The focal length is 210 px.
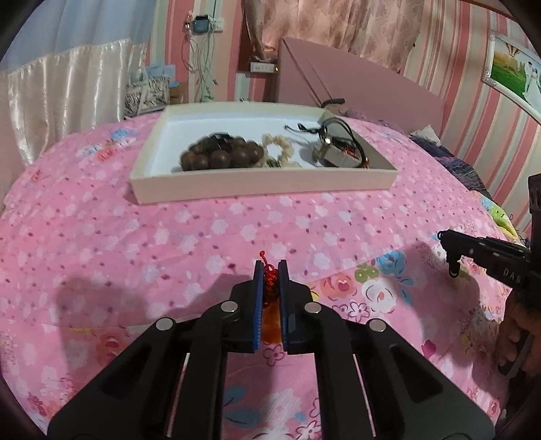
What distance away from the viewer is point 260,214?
0.650 ft

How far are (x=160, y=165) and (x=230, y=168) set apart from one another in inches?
4.42

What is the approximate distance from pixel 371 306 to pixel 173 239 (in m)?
0.170

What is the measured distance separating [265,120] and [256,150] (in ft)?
0.651

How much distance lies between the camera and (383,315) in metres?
0.134

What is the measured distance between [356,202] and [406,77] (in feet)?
6.424

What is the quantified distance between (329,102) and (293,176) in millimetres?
1240

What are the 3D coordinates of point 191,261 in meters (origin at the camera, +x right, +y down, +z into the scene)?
(-0.061, 0.035, 0.151)

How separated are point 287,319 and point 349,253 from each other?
0.125 meters

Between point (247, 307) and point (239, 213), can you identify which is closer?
point (247, 307)

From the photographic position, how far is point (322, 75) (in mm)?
1079

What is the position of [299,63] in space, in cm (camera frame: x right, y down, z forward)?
(16.9, -90.3, 100.0)

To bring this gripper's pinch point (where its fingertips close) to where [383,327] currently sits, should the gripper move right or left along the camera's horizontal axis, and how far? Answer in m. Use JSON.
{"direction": "right", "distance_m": 0.040}

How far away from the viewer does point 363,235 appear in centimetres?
19.5

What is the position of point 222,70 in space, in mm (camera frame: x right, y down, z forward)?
(-285, -858, 1004)

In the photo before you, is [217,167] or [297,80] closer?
[217,167]

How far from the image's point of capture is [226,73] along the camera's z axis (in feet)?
3.362

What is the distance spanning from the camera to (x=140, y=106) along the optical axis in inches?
24.95

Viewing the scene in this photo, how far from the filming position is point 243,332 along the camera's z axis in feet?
0.211

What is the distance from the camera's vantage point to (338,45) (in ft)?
3.344

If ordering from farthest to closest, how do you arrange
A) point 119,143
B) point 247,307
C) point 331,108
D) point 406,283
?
1. point 331,108
2. point 119,143
3. point 406,283
4. point 247,307

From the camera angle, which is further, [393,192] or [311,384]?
[393,192]

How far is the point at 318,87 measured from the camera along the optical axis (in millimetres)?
1118

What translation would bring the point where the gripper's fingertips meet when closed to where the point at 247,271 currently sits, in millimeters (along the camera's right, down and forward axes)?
(-17, 7, 22)

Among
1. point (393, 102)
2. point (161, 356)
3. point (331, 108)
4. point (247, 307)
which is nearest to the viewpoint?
point (161, 356)

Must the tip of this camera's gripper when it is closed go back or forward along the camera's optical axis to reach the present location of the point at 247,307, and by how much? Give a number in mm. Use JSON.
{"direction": "back", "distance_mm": 54}

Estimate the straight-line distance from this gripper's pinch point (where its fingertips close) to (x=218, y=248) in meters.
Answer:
0.054
